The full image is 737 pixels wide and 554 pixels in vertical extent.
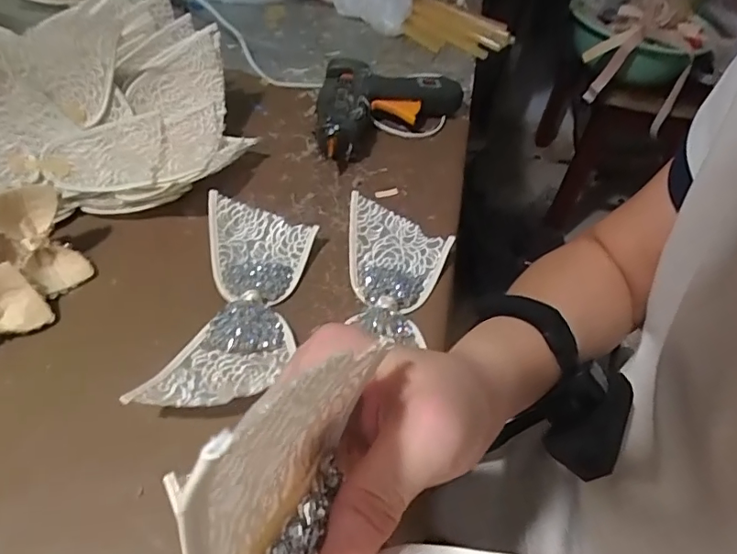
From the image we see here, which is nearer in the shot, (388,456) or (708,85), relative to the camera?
(388,456)

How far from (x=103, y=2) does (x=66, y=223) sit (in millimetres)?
228

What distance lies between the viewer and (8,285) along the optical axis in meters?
0.374

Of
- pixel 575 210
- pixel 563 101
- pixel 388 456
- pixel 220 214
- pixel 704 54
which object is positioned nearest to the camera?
pixel 388 456

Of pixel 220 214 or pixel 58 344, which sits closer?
pixel 58 344

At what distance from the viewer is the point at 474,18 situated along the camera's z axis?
2.698 feet

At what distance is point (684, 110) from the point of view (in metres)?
1.145

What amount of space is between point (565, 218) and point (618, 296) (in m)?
1.240

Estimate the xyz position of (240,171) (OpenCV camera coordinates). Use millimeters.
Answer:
(-126, -103, 516)

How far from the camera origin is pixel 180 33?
20.74 inches

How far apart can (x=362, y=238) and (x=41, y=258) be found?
0.256 m

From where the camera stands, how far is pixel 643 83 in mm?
1121

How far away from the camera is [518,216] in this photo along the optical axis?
1561mm

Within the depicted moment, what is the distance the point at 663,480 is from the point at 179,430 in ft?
0.962

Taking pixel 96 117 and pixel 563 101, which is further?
pixel 563 101

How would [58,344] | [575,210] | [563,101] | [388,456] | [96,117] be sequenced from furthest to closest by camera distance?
1. [563,101]
2. [575,210]
3. [96,117]
4. [58,344]
5. [388,456]

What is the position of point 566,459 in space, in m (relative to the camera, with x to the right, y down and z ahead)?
(0.107, 0.099, 0.283)

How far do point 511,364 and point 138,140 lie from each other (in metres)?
0.428

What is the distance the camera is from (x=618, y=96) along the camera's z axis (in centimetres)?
114.1

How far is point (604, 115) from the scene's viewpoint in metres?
1.358

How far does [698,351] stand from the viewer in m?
0.261

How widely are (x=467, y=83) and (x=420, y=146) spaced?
16.8 cm

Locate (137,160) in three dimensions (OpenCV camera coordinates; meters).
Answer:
(-0.218, -0.109, 0.494)
